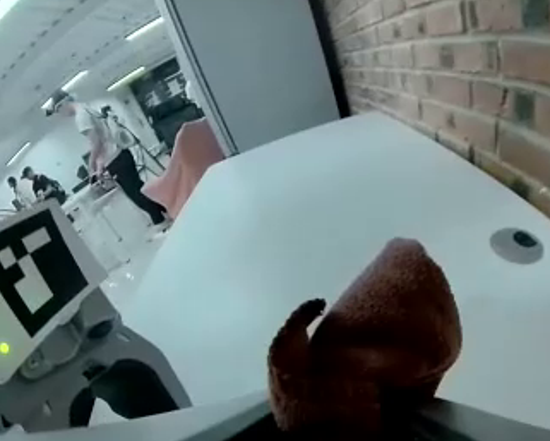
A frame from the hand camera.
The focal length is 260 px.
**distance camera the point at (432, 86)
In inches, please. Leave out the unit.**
16.7

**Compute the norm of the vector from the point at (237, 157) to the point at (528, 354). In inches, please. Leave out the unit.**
34.9

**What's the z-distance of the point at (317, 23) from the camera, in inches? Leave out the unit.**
41.5

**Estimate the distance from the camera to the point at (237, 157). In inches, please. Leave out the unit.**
34.9

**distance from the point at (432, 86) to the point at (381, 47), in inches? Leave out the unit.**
10.3

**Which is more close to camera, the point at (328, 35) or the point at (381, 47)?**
point at (381, 47)

